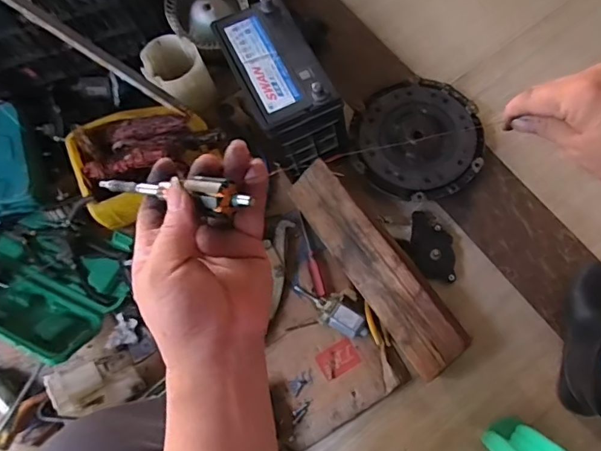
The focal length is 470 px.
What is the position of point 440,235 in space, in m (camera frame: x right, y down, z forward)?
(0.246, 0.018, 0.801)

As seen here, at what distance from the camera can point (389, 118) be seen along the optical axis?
2.864 ft

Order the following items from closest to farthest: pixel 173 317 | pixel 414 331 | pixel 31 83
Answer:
1. pixel 173 317
2. pixel 414 331
3. pixel 31 83

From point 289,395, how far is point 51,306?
0.41 metres

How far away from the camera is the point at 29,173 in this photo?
89.7 cm

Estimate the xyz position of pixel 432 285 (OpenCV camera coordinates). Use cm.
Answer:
(22.6, 10.3, 78.5)

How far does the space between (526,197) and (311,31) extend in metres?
0.55

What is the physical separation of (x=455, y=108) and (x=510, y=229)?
0.25 metres

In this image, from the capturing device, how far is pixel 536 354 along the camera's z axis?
71.9 centimetres

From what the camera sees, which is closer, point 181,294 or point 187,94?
point 181,294

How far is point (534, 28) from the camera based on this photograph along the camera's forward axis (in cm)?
94.4

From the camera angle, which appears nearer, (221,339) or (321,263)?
(221,339)

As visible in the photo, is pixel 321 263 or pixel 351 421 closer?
pixel 351 421

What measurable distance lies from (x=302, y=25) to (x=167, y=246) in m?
0.81

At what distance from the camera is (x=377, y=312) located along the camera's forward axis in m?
0.76

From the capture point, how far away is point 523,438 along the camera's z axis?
64.4 centimetres

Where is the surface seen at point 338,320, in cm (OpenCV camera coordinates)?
(6.4, 15.1, 76.1)

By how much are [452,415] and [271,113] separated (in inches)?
21.40

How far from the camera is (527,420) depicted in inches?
27.28

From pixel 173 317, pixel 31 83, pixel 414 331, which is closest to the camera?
pixel 173 317

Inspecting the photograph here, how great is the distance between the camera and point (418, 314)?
712 millimetres

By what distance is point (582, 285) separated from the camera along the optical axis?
2.397 ft

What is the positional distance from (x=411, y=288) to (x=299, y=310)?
0.649 ft
